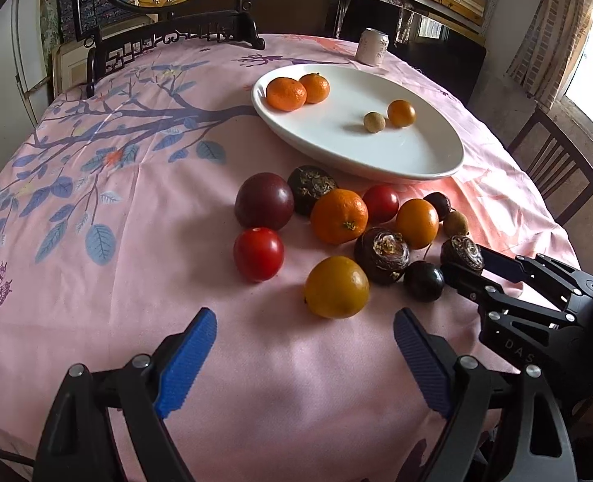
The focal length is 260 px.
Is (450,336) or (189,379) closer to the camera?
(189,379)

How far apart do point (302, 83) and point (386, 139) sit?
12.0cm

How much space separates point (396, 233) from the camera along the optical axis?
0.172m

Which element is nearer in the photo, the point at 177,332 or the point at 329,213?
the point at 177,332

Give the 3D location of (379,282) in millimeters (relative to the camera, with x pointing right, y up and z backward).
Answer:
(56, -28, -164)

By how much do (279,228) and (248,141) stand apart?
11.6cm

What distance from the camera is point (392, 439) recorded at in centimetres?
10.5

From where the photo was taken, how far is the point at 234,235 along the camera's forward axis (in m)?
0.174

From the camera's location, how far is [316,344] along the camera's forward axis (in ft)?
0.458

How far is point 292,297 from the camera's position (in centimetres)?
15.5

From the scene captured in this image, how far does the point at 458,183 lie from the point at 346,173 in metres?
0.145

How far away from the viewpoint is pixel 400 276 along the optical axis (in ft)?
0.531

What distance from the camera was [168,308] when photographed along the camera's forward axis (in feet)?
0.454

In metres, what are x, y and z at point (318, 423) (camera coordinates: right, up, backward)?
(0.011, -0.098, -0.111)

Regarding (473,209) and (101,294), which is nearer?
(101,294)

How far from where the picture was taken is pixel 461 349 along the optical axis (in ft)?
0.462

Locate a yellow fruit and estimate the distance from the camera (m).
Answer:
[336,285], 0.132 m

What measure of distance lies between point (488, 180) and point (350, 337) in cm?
29.7
